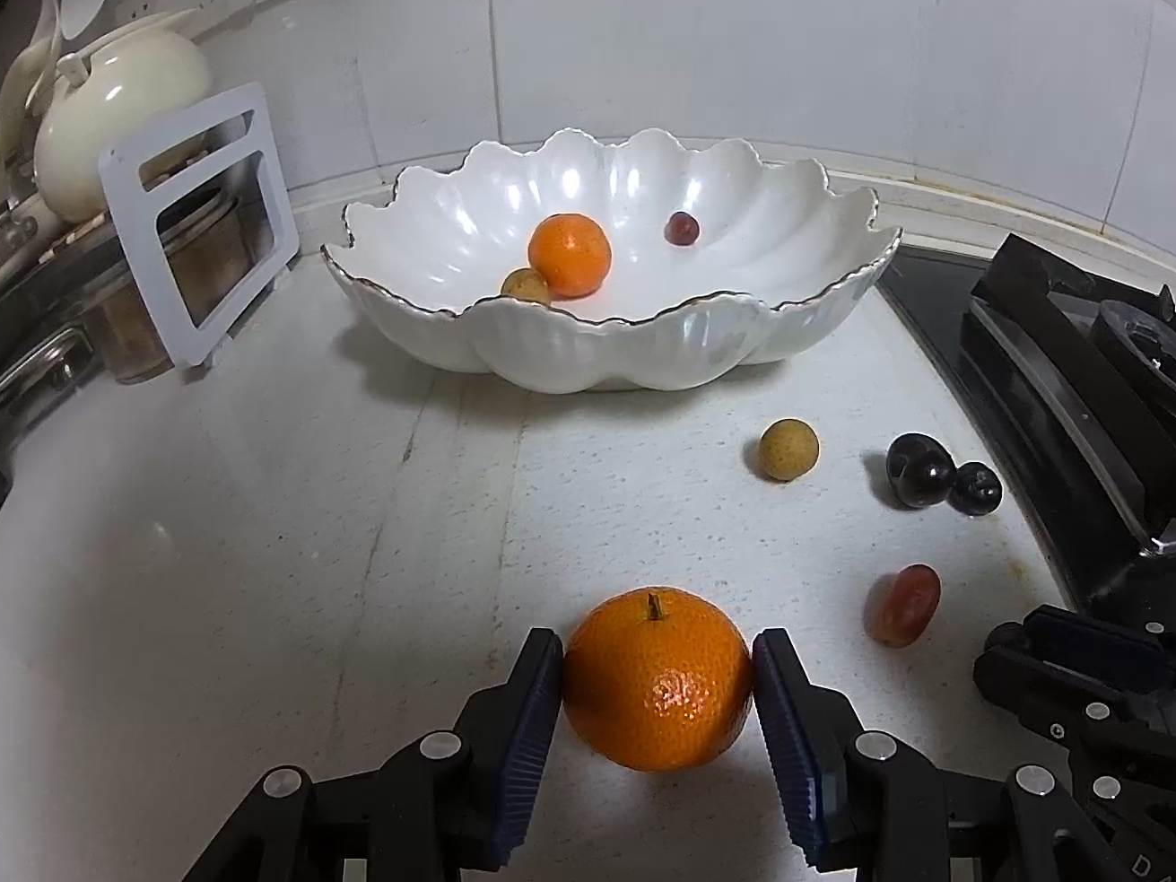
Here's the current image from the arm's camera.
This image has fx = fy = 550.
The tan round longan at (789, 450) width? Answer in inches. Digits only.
0.9
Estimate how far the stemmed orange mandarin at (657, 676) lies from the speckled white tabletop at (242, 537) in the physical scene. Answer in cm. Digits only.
18.7
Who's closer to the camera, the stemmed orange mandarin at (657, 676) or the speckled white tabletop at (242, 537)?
stemmed orange mandarin
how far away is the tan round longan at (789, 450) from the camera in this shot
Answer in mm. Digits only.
194
